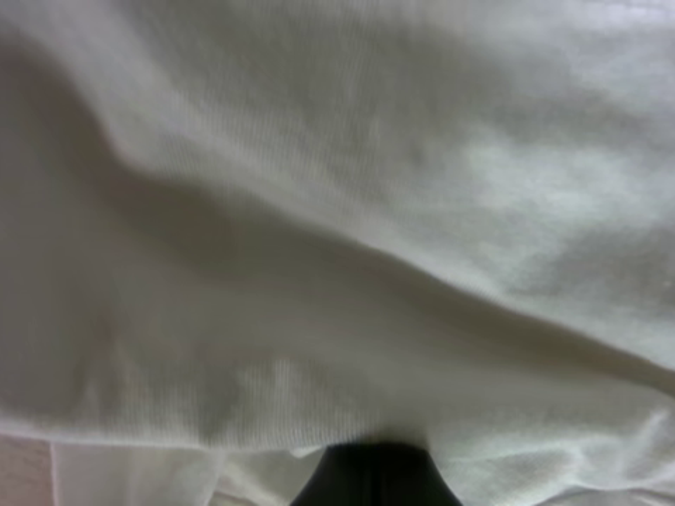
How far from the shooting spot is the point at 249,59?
0.268 ft

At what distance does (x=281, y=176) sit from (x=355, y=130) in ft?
0.056

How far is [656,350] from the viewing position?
91mm

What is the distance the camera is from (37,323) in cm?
11.1

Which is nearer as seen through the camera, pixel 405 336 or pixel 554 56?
pixel 554 56

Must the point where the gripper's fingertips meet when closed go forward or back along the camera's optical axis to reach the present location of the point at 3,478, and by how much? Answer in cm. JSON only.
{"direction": "forward", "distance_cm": 7.0}

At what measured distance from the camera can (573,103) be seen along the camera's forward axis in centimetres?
7.4

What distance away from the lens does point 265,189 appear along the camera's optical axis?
0.092 m

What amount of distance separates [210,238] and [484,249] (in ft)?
0.187

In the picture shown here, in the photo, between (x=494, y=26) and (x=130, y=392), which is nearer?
(x=494, y=26)

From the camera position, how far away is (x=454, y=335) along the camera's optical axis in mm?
96

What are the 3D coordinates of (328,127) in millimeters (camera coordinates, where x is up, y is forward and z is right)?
(23, 83, -1)

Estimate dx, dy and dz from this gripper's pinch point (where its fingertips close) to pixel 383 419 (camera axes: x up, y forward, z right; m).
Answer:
(0.005, -0.017, -0.001)

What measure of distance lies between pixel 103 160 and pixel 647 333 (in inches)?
4.66

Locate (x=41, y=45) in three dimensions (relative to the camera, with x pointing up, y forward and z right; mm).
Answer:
(38, 89, -54)

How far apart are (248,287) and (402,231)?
1.41 inches

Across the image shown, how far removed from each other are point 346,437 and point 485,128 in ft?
0.188

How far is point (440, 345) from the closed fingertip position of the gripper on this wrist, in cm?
2.0

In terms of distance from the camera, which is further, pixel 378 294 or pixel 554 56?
pixel 378 294

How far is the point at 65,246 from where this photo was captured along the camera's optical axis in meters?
0.107

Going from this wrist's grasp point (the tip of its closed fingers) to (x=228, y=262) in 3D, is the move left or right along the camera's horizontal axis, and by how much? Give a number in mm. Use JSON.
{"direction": "left", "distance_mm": 31}

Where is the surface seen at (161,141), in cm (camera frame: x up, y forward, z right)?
(2.2, 9.2, -3.4)

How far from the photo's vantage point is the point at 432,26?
7.2cm

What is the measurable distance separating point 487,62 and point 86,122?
3.03 inches

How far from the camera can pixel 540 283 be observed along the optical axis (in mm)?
89
